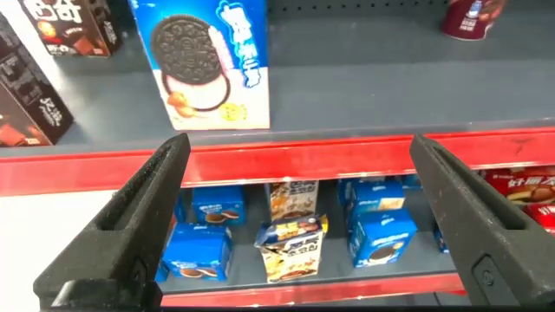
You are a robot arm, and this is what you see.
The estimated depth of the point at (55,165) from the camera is 25 centimetres.
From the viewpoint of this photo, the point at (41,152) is 26 centimetres away.
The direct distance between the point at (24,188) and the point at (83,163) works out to 6 centimetres.
